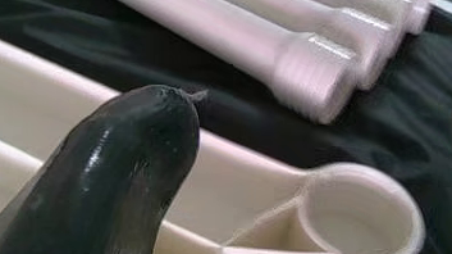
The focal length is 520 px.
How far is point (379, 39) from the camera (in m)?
0.347
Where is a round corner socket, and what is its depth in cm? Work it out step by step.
Pixel: (315, 71)
Edges: (278, 58), (351, 95)
Apparent size = √((351 − 278)² + (95 − 58)²) = 82 px
Actual size ≈ 5.3 cm
Depth = focal length × actual size / apparent size = 520 × 5.3 / 82 = 33.6 cm
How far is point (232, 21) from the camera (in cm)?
34.0
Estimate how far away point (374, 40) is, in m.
0.345
